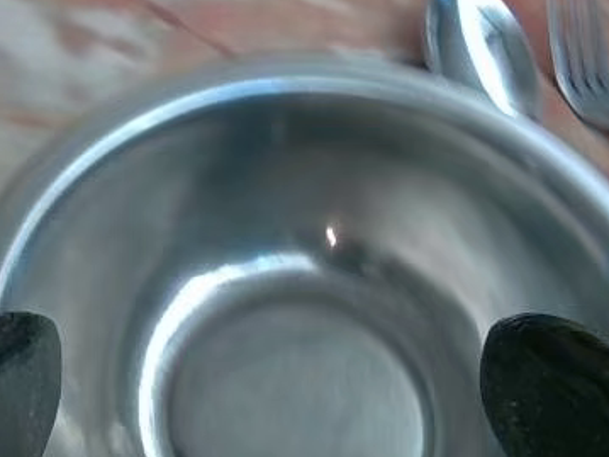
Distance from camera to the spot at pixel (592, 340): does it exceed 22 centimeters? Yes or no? no
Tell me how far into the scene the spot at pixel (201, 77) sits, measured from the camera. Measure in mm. 142 millimeters
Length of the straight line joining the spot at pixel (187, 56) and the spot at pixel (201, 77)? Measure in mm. 77 millimeters
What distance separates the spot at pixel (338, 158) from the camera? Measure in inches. 6.1 inches
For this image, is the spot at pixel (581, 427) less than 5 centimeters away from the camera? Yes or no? no
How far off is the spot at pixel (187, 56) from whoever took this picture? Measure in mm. 214 millimeters
